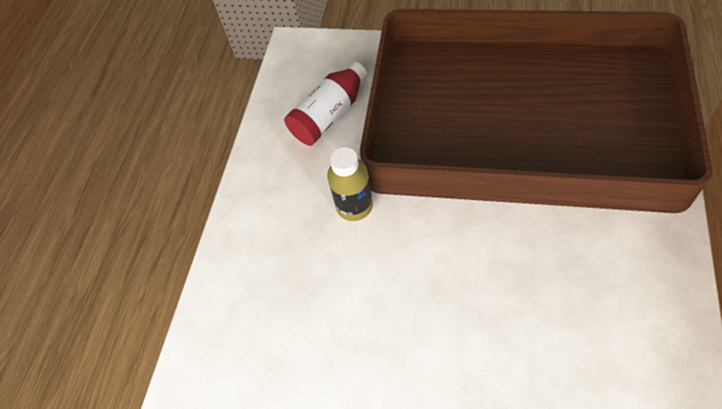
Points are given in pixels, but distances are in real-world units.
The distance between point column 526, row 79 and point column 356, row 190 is 310 mm.
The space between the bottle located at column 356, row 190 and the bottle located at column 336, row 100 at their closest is 77 mm.
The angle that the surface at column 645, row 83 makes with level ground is 0°.
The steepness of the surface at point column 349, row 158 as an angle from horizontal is 0°.
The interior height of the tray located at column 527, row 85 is 53 mm.
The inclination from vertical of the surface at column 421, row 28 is 0°.
